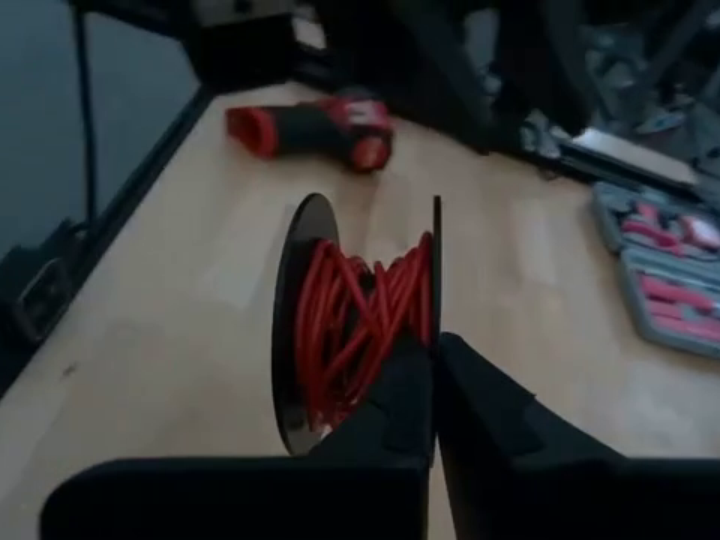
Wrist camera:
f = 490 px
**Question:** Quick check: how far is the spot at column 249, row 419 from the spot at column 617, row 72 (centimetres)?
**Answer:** Around 318.9 centimetres, point to point.

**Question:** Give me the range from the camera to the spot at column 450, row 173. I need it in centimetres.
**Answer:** It's about 60.4 centimetres away.

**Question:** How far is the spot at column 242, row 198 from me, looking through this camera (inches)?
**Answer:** Around 18.7 inches.

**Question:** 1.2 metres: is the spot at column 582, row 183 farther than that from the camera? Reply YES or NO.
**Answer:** NO

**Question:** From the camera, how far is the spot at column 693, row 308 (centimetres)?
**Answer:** 53.8 centimetres or so.

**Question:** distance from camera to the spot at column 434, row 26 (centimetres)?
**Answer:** Roughly 13.8 centimetres.

